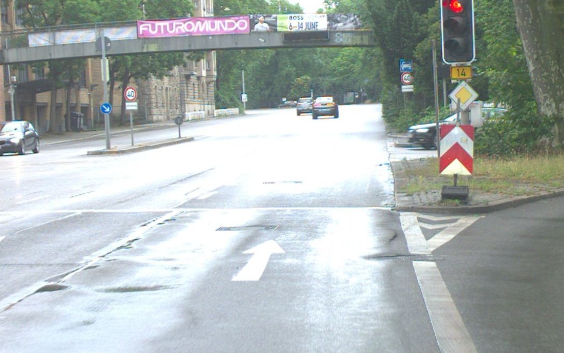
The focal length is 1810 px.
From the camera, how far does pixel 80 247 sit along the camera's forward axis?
2042 cm

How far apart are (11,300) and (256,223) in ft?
29.2

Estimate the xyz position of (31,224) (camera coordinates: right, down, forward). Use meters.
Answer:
(-3.37, 0.64, 24.25)

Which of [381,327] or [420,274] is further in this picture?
[420,274]

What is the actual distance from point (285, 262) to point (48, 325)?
544 cm

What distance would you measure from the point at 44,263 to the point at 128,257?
0.89 m

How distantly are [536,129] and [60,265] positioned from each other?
92.2 feet

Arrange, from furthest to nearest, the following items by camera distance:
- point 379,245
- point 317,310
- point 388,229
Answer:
1. point 388,229
2. point 379,245
3. point 317,310

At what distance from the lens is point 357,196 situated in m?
30.6

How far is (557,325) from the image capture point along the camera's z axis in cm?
1328

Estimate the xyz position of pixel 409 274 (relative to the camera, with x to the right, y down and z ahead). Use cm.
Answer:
(117, 90, 1669)

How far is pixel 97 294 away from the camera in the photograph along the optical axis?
1523 cm

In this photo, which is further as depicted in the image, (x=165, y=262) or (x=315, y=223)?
(x=315, y=223)

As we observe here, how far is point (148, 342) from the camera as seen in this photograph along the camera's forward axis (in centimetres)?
1192

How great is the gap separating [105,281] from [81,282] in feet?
0.72

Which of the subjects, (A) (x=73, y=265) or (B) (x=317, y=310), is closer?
(B) (x=317, y=310)

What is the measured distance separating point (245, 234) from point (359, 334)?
959 cm

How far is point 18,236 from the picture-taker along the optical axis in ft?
72.8

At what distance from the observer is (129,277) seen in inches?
660

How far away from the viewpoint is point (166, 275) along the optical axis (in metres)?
17.4

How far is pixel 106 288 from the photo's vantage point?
52.2 feet

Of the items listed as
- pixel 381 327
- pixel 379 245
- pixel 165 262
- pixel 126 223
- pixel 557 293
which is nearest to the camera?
pixel 381 327

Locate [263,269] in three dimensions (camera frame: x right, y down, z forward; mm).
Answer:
(-178, 894, 17515)
